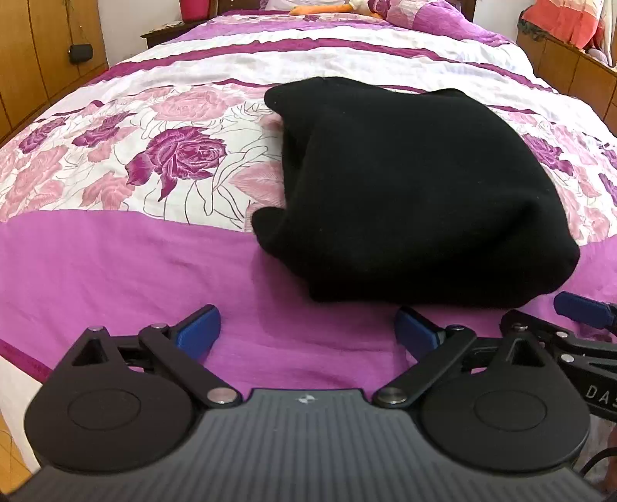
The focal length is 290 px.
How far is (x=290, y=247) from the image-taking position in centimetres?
13.5

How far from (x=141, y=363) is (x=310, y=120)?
16.1cm

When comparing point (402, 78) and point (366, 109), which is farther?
point (402, 78)

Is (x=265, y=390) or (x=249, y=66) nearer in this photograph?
(x=265, y=390)

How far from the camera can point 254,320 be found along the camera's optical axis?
0.459ft

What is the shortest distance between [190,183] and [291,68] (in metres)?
0.31

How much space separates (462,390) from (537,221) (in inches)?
4.57

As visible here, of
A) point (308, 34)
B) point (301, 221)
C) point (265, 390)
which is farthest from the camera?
point (308, 34)

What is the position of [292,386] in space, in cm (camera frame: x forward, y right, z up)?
(11.9, -0.7, -6.5)

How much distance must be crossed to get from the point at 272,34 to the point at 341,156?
2.587 ft

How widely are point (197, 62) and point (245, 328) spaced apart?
0.53 metres

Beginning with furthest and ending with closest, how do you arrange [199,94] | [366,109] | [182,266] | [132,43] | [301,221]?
[132,43] → [199,94] → [366,109] → [182,266] → [301,221]

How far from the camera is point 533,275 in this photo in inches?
4.83

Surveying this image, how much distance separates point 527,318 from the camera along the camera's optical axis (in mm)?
115

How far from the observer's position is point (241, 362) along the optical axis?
0.410 feet

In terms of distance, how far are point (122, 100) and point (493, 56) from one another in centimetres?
99.9

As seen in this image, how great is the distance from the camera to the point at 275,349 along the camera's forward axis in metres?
0.13

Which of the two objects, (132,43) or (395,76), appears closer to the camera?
(395,76)

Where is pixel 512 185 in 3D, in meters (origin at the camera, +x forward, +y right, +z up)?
(0.136, 0.120, 0.033)

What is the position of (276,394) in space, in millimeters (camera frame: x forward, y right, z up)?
(61, -7, -36)

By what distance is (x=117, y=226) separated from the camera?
172 millimetres

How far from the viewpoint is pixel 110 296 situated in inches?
5.47

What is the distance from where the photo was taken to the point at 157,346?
0.08m
